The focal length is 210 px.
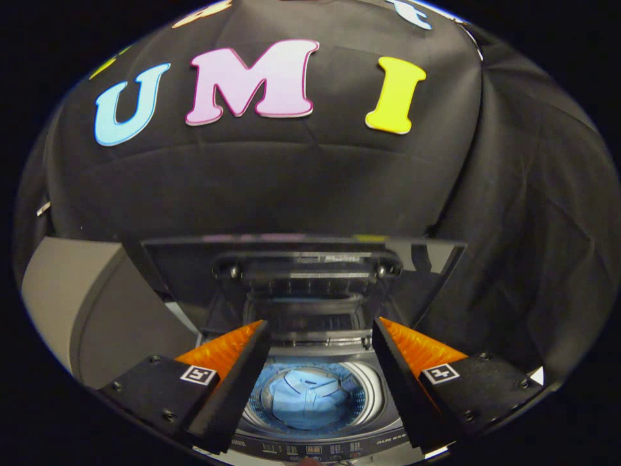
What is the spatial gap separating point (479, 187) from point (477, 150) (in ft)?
0.50

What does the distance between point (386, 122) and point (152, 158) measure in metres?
0.71

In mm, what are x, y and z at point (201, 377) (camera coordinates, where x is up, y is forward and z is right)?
(-69, 60, -48)

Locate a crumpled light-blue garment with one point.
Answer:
(307, 399)

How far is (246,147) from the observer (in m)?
0.52

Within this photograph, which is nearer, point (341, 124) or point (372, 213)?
point (341, 124)

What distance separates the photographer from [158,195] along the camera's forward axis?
561 mm

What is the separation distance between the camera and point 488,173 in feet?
1.58

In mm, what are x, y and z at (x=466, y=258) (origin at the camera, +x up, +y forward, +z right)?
(-102, 620, 572)

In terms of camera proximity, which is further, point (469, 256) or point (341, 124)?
point (469, 256)

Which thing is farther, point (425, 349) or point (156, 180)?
point (156, 180)

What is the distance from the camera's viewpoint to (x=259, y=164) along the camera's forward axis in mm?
557

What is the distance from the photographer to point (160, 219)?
615 millimetres

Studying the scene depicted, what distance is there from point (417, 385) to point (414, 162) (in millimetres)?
684

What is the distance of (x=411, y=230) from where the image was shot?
2.501 ft

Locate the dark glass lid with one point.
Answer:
[302, 265]

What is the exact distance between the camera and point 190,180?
553mm

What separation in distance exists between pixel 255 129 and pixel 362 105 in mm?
297

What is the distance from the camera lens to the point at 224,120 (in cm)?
46.0

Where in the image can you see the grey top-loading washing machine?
[318,446]
